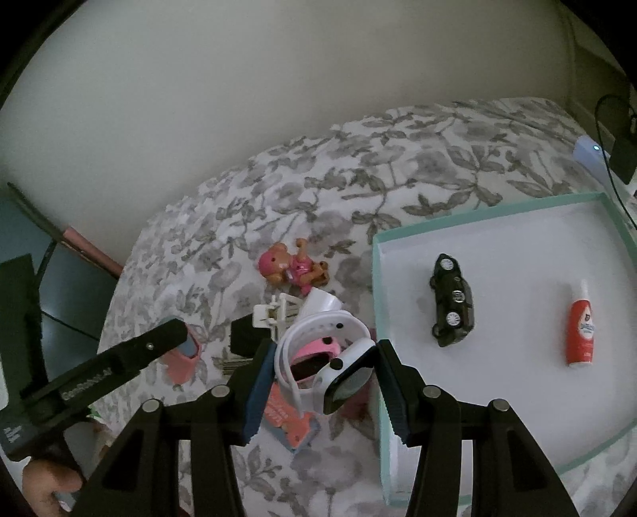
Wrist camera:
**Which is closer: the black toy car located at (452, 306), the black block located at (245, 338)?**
the black toy car

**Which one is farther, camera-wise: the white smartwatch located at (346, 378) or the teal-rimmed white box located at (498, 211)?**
the teal-rimmed white box

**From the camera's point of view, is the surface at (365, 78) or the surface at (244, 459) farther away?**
the surface at (365, 78)

